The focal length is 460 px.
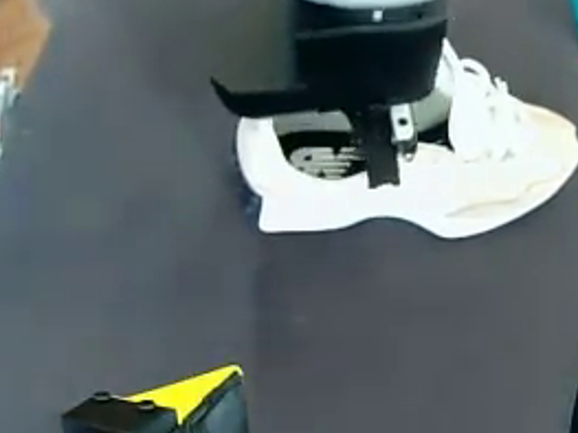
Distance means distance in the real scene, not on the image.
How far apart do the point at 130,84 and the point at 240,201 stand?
18.2cm

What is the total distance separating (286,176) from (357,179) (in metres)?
0.050

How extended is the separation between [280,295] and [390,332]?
0.304ft

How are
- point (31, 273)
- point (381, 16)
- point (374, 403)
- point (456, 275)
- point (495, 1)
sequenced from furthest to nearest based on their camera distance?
point (495, 1), point (31, 273), point (456, 275), point (374, 403), point (381, 16)

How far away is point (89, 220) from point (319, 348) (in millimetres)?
238

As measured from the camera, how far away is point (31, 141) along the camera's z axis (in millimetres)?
440

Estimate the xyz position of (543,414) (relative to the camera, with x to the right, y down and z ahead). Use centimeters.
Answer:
(20.2, 17.0, 31.8)

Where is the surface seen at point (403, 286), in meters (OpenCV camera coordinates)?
(0.092, 0.058, 0.365)

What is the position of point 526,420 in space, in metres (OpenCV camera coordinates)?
(0.186, 0.173, 0.318)

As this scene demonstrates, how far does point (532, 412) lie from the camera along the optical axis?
1.048 ft

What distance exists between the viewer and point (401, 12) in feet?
0.535

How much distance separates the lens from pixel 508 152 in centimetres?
31.2

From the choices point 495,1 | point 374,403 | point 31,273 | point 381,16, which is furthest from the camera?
point 495,1

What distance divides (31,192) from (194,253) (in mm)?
196

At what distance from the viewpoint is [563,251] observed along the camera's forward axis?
36.0cm

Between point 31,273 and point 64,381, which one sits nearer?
point 64,381

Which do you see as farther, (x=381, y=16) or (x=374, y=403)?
(x=374, y=403)

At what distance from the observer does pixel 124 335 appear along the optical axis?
0.371 meters

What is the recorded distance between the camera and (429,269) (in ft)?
1.205

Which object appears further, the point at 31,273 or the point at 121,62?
the point at 121,62

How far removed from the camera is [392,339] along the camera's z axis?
1.154 feet

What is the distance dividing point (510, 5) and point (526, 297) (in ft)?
1.118

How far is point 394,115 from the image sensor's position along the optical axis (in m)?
0.230
